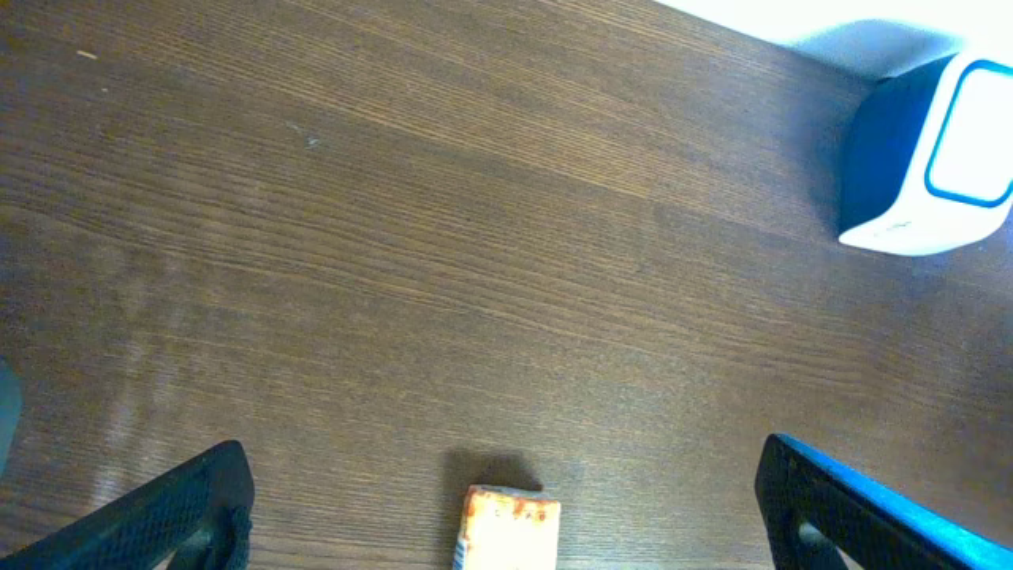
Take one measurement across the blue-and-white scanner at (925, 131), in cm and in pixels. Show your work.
True size ≈ 13.4 cm
Edge pixels: (925, 65), (925, 254)
Size in pixels = 254 - 65 = 189 px
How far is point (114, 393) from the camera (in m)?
0.273
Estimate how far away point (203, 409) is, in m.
0.282
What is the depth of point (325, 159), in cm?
31.1
